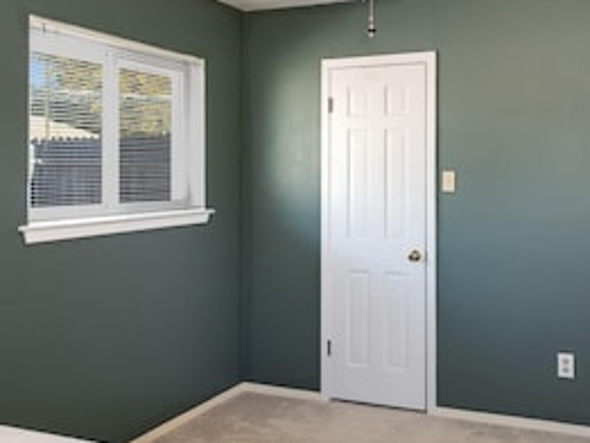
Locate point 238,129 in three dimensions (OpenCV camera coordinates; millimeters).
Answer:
(-333, -588, 4110)

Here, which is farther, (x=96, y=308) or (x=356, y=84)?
(x=356, y=84)

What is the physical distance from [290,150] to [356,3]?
98 centimetres

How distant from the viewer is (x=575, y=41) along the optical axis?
317 cm

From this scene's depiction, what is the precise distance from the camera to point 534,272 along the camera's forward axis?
3.37 m

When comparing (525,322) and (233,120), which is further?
(233,120)

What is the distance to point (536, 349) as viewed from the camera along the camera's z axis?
3.40 m

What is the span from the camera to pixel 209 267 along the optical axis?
12.8ft

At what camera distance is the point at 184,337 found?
3.74m

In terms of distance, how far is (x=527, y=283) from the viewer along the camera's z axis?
3.40 meters

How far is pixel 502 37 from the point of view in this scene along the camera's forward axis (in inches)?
132

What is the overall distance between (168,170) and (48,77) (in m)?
0.92

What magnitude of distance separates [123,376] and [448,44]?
7.90 ft

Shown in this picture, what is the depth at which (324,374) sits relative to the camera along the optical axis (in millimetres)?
4002

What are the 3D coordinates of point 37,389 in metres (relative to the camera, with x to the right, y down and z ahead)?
(-1.04, 0.68, 2.93)

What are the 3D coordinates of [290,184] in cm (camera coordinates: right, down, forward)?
(-1, -24, 403)

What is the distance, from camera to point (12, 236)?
2.78 metres

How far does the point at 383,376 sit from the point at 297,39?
6.82 ft

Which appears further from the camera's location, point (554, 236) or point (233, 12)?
point (233, 12)

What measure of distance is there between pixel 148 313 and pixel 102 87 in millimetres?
1151

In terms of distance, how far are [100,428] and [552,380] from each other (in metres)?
2.25
